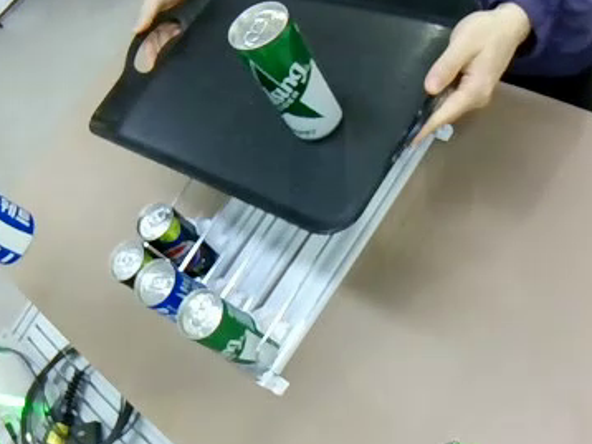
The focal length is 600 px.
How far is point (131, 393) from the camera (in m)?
0.752
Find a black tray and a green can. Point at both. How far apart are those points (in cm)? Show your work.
Black tray: pixel (195, 115), depth ~ 65.1 cm
Green can: pixel (265, 37), depth ~ 46.6 cm
Difference in the image plane ~ 8.7 cm
Depth difference = 65.1 - 46.6 = 18.5 cm
Straight-line distance = sqrt(difference in the image plane**2 + depth difference**2) = sqrt(8.7**2 + 18.5**2) = 20.4 cm
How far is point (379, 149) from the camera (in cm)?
53.2
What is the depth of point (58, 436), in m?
0.934
